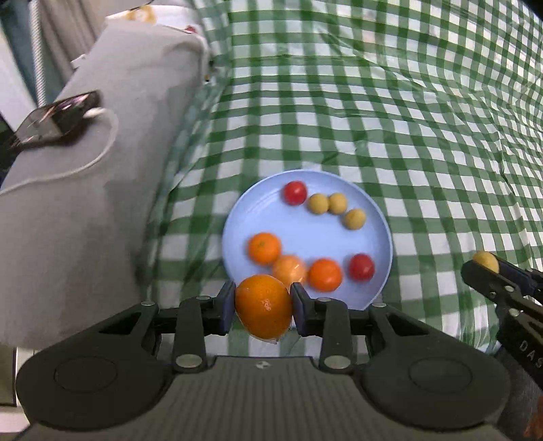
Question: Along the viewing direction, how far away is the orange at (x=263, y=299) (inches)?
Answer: 5.1 inches.

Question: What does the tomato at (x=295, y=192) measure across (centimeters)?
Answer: 3.1 centimeters.

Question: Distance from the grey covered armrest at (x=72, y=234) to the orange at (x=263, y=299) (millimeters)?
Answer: 184 millimeters.

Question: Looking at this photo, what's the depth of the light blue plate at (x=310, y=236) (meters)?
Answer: 0.307 meters.

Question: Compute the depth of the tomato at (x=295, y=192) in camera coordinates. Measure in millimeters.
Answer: 314 millimeters.

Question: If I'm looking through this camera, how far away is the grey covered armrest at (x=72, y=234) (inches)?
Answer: 7.1 inches.

